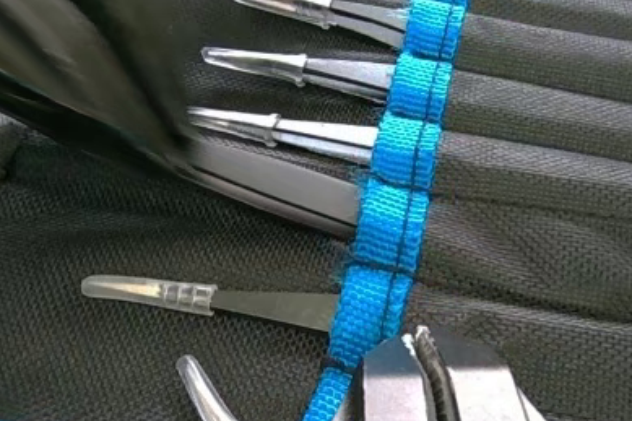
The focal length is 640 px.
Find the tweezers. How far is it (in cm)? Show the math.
Location: (366, 80)
Edge pixels: (210, 63), (391, 83)
Size in pixels = sqrt((391 - 210)**2 + (83 - 63)**2) = 182 px
True size ~ 4.5 cm
Depth = focal length * true size / size in pixels = 640 * 4.5 / 182 = 15.8 cm
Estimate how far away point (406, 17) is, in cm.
15.9
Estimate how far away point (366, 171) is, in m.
0.129
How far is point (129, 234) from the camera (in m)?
0.125
